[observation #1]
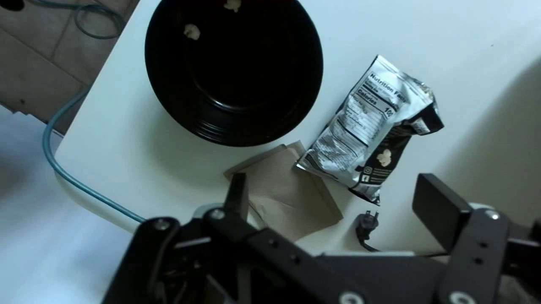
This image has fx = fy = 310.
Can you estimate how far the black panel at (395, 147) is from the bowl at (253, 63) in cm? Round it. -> approximately 19 cm
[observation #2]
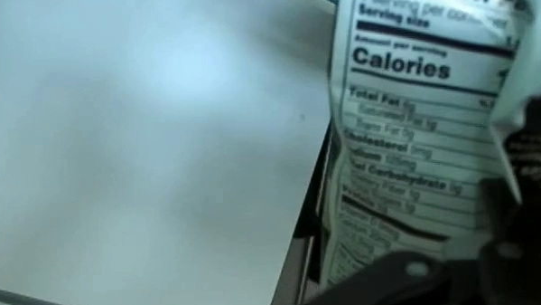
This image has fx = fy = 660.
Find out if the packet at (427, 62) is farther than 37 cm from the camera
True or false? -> false
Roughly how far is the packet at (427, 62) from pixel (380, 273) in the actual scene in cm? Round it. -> approximately 5 cm
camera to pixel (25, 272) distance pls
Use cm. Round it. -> approximately 97 cm
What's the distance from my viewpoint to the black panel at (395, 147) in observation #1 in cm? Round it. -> approximately 37 cm
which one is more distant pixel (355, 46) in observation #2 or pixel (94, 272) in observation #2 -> pixel (94, 272) in observation #2
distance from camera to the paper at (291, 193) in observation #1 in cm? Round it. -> approximately 46 cm
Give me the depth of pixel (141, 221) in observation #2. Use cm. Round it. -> approximately 101 cm
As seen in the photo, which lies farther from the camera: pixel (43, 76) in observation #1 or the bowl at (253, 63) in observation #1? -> pixel (43, 76) in observation #1
